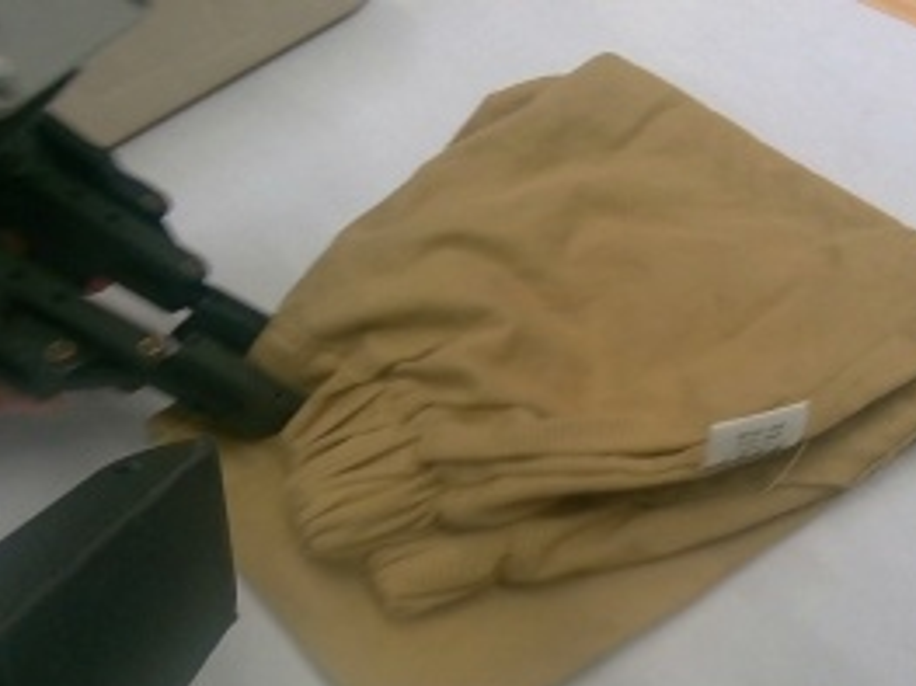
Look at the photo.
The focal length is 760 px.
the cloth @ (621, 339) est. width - 15.8 centimetres
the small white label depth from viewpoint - 18.0 centimetres
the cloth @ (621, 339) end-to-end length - 22.5 centimetres
